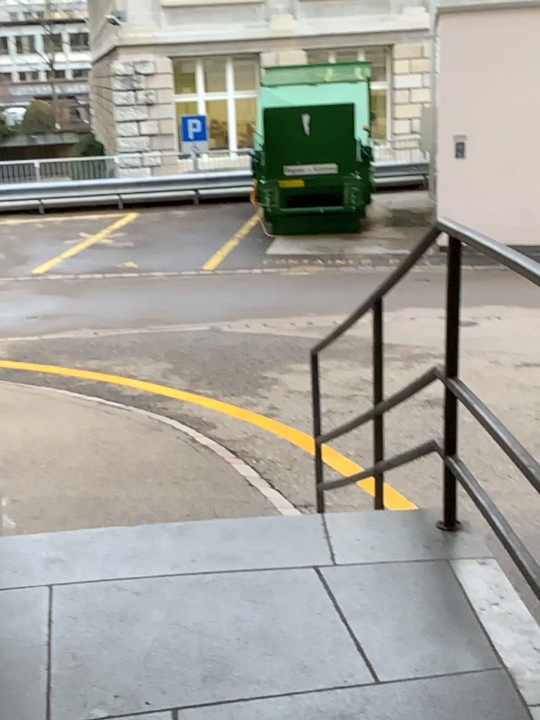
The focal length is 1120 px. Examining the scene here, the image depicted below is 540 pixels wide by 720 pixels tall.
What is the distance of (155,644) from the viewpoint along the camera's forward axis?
2798mm

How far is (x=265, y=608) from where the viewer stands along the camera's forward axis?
2982mm

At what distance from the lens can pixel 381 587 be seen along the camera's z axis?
3.09m

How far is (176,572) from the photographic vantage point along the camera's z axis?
3.20 metres

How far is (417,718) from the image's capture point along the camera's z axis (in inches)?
96.5

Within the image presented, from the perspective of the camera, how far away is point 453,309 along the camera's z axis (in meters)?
3.18

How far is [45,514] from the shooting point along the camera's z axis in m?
3.90

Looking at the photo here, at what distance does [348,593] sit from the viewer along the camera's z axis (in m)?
3.06

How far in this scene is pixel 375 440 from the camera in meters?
3.77
